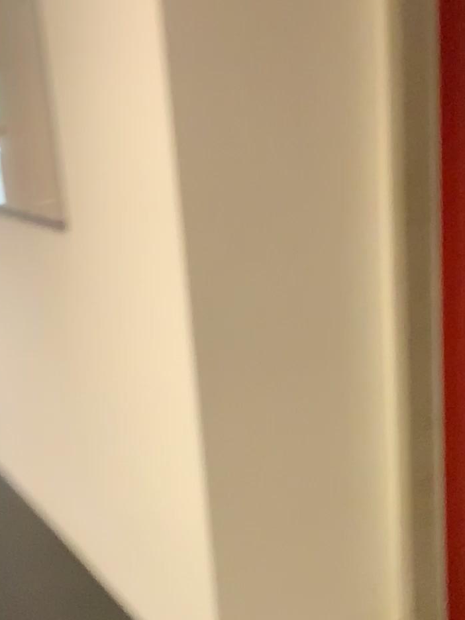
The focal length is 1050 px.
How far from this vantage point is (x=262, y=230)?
8.24ft

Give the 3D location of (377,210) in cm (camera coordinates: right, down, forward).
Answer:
(36, -24, 261)

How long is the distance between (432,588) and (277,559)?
41 centimetres

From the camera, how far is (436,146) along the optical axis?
2393 mm

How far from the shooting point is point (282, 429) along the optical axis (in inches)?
103

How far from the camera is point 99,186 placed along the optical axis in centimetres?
264

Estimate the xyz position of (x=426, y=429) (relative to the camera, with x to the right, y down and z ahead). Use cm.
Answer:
(48, 30, 257)

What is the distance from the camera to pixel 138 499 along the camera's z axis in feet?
9.13

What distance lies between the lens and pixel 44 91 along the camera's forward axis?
292cm

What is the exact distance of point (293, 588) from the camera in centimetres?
271

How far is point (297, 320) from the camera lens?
2591 millimetres

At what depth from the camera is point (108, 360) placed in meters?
2.79

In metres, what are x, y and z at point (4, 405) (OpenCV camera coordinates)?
(-0.83, 0.35, 3.87)
